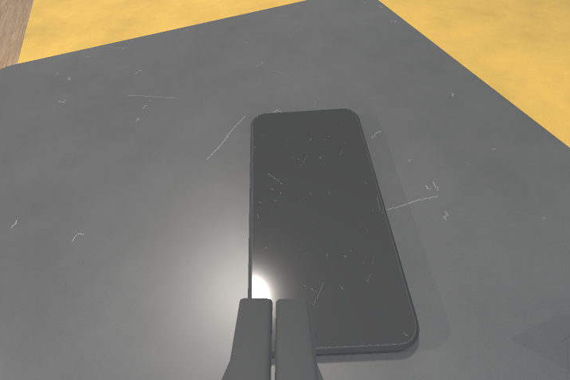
The left/right displacement of the phone at pixel [325, 233] relative to the tool tip is 2.4 centimeters right.
The off-center distance of pixel [363, 210] from the gripper centerline is 4.4 centimeters right.
In this image, pixel [249, 236] sits on the gripper's left.
The axial distance from the jaws to the phone at pixel [325, 233] is 6.7 centimeters.
The camera's distance to pixel [249, 236] comes out to 15.6 centimeters.
Ignoring sideways offset, pixel [363, 210] is ahead of the fingertips along the gripper's pointing direction by 7.6 centimeters.
